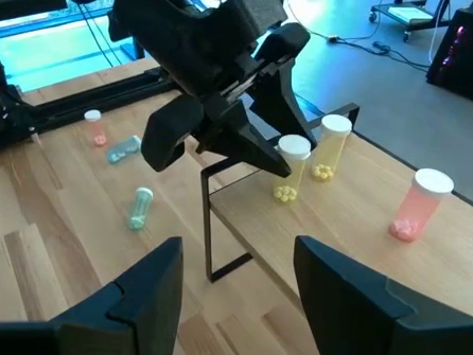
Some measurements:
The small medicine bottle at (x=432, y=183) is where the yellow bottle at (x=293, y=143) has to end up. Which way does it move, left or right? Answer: right
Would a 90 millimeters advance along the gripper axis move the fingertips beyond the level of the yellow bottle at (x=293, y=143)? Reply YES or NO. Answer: NO
